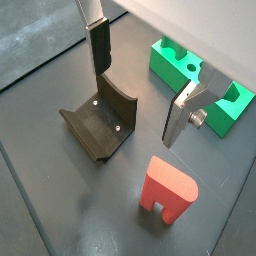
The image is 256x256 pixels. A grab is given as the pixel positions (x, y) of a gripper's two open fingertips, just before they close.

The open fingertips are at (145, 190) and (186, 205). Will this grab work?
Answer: No

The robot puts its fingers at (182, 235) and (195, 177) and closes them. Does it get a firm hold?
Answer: Yes

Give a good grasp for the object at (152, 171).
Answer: [[150, 213], [180, 168]]

